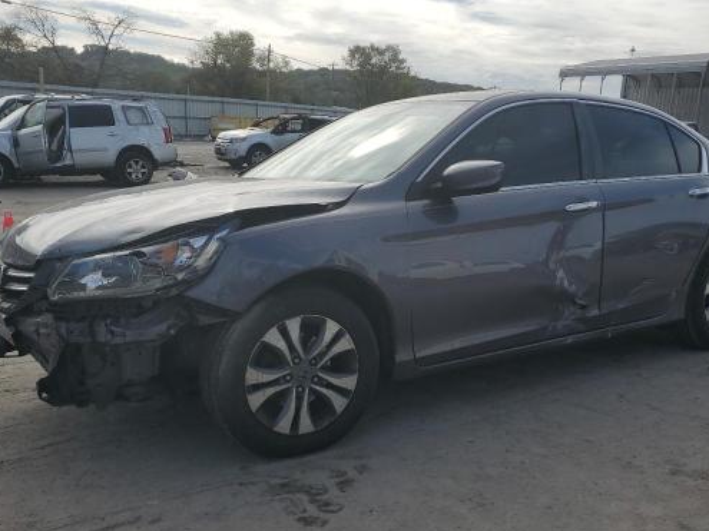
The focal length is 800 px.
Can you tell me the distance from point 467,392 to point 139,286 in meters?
2.07

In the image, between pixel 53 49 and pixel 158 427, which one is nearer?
pixel 158 427

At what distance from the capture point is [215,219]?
3433 mm

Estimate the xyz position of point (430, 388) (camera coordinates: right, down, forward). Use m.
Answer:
(0.44, 0.71, 4.62)

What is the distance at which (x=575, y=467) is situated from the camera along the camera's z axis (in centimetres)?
352

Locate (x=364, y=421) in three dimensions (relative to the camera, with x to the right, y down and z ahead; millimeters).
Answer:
(51, 796, 4067)

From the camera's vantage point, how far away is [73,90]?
41.5 meters

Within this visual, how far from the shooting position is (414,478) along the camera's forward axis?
3.40 metres

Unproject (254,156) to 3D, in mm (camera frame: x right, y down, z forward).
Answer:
(-2815, -3057, 22734)

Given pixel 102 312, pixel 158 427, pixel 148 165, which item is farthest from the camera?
pixel 148 165

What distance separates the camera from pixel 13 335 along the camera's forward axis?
11.6ft

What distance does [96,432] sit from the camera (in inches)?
154

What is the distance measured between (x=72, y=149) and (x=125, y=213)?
45.5 feet

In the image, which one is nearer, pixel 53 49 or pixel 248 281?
pixel 248 281

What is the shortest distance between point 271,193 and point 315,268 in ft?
1.78

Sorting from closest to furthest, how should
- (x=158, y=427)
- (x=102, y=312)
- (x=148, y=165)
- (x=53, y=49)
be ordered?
(x=102, y=312)
(x=158, y=427)
(x=148, y=165)
(x=53, y=49)

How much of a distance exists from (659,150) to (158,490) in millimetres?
3738

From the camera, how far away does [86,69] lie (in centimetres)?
6446

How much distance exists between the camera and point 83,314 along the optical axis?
328 cm

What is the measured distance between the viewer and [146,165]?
1778 cm

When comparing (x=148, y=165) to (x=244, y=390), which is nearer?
(x=244, y=390)

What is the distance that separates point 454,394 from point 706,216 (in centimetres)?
212

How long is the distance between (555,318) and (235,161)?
62.2 feet
